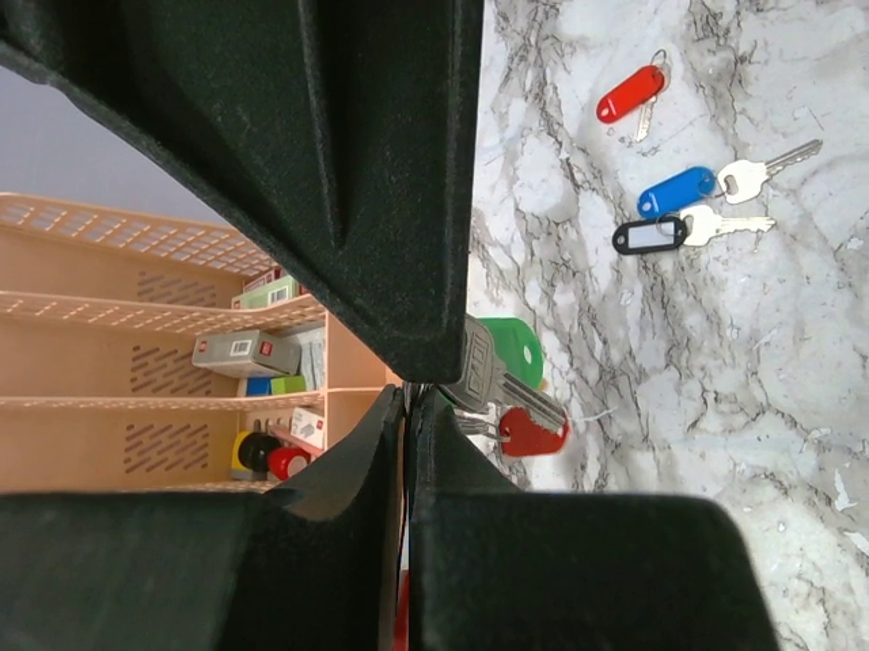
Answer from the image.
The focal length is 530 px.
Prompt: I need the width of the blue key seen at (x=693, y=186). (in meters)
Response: 0.023 m

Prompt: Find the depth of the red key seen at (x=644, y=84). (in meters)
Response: 0.356 m

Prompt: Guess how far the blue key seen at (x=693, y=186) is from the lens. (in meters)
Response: 0.329 m

